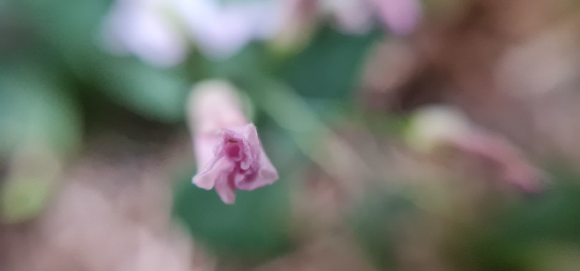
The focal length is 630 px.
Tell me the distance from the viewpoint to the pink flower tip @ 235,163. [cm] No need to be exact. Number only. 7
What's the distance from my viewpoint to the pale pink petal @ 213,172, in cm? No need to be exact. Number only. 6
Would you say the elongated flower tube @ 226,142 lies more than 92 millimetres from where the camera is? No
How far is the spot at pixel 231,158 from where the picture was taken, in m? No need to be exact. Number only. 0.06
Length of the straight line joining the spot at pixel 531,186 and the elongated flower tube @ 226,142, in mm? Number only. 55
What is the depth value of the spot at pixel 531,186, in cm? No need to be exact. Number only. 10
